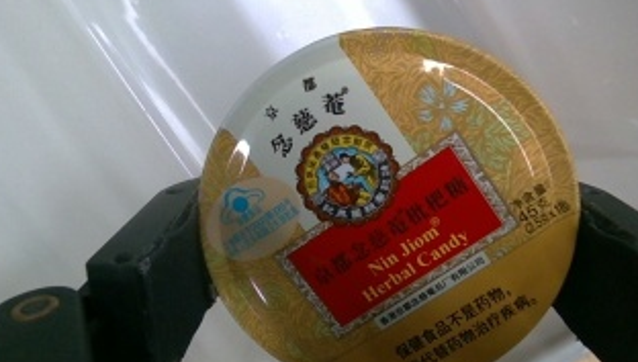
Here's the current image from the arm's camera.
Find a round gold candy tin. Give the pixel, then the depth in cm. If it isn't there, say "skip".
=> (389,211), 7.0cm
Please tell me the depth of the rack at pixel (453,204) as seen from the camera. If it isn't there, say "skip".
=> skip
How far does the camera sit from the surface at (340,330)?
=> 7.5cm
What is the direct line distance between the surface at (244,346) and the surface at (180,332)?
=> 16.4cm
